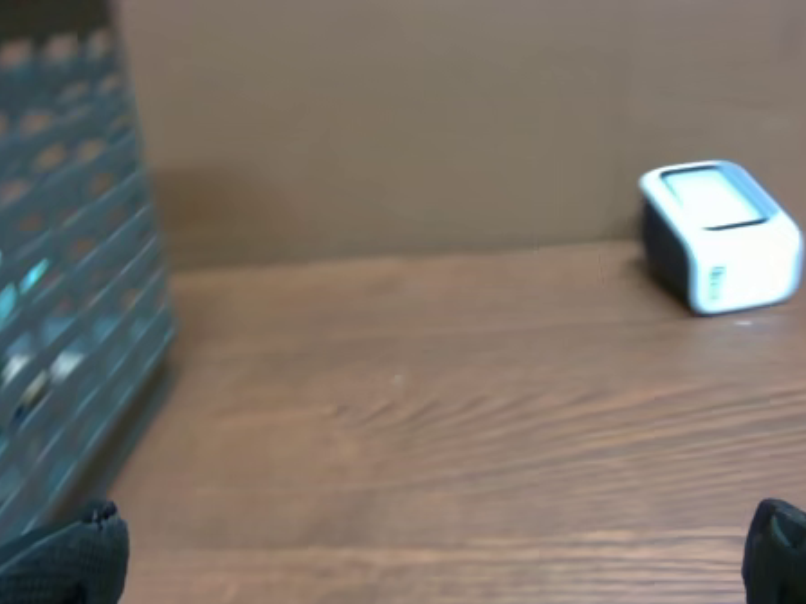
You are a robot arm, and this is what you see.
left or right from the fingertips to the basket at pixel (9,309): left
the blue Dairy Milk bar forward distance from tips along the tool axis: not visible
